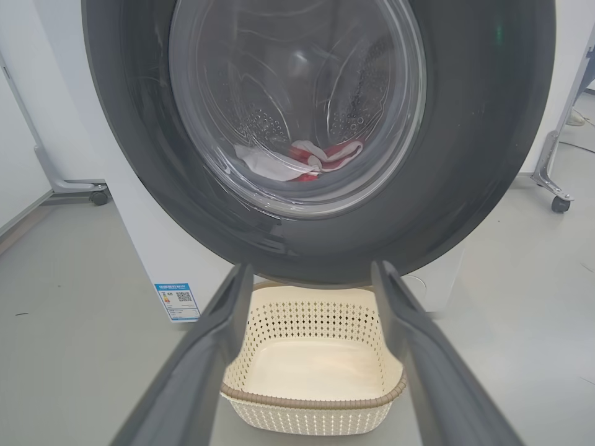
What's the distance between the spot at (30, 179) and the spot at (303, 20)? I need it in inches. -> Roughly 42.2 inches.
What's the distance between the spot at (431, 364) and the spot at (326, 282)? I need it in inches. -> Roughly 13.2 inches.
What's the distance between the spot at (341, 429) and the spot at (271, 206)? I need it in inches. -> Roughly 12.9 inches.
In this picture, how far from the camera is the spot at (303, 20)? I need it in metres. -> Approximately 0.398 metres.
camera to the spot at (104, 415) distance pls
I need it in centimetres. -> Looks like 48.9 centimetres.
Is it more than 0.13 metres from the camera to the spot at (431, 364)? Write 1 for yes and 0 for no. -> 0
